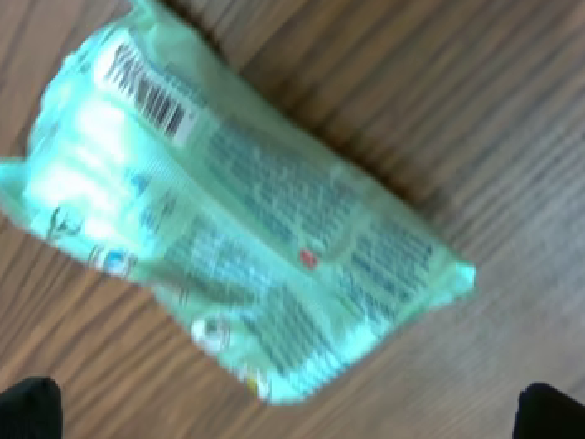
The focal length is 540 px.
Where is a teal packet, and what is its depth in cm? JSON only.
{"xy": [169, 183], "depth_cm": 14.3}
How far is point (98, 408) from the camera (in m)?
0.217
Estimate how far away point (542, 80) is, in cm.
14.9
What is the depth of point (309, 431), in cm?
21.5
